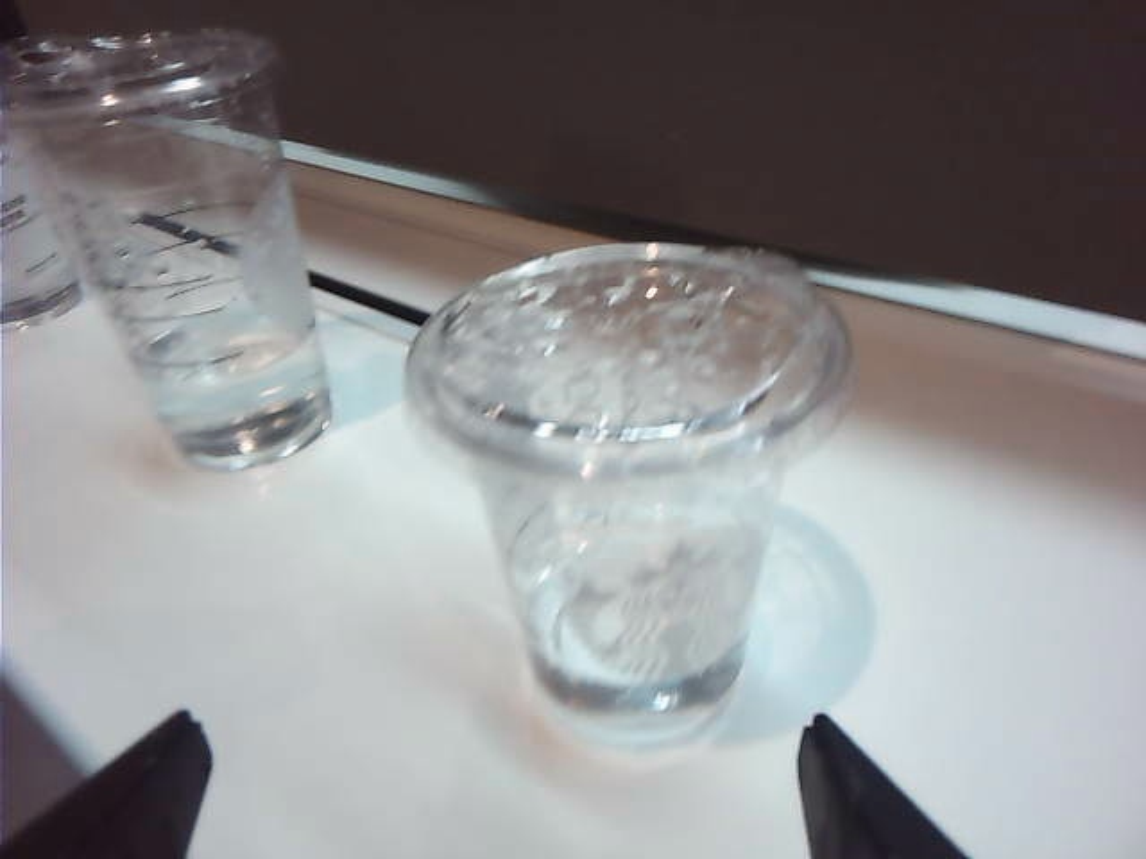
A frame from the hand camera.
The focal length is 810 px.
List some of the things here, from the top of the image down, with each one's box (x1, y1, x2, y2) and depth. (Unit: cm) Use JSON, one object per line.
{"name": "clear plastic cup", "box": [5, 30, 331, 469], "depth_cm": 26.0}
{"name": "clear plastic cup", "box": [406, 243, 851, 744], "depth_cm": 15.5}

